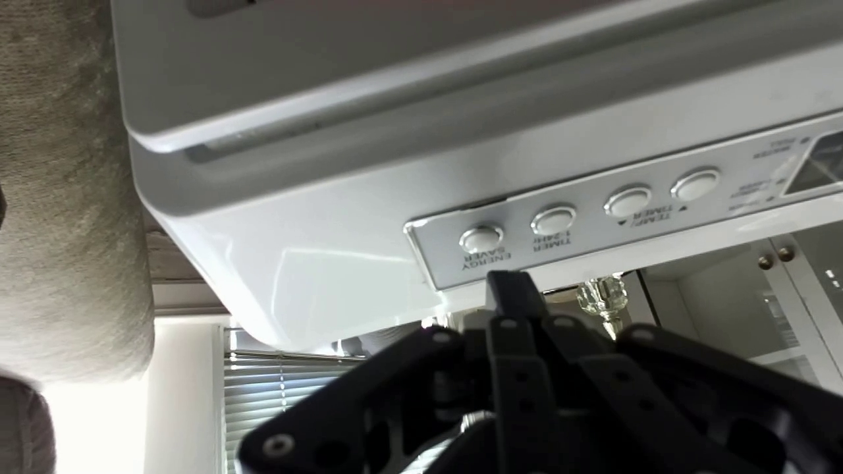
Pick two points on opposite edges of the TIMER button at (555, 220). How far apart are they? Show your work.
Real size: about 1.5 cm
Endpoints: (532, 229), (575, 213)
Size in the image = sqrt((575 - 532)^2 + (229 - 213)^2) = 46 px
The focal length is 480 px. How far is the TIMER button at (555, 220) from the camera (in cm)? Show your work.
Distance from the camera = focal length * real size / size in the image = 480 * 1.5 / 46 = 15.7 cm
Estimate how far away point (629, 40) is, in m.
0.132
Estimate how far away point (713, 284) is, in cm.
155.6
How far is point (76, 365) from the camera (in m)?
0.617
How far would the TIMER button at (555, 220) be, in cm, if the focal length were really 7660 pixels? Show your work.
Distance from the camera = focal length * real size / size in the image = 7660 * 1.5 / 46 = 249.8 cm
